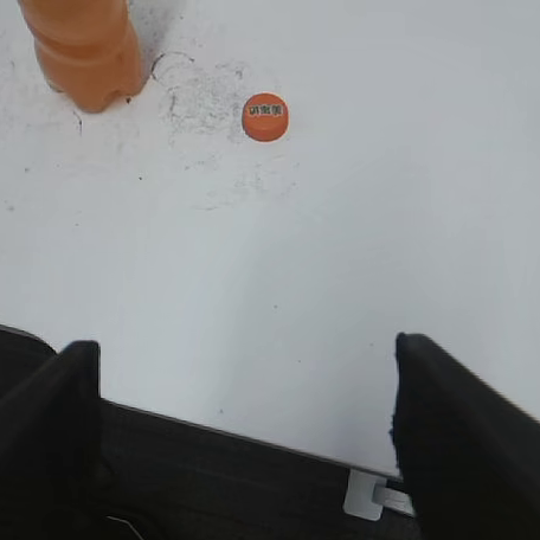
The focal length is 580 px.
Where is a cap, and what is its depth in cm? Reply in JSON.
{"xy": [265, 117], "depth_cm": 34.9}
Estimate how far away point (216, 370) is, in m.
0.301
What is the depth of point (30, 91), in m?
0.368
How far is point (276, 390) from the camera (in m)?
0.297
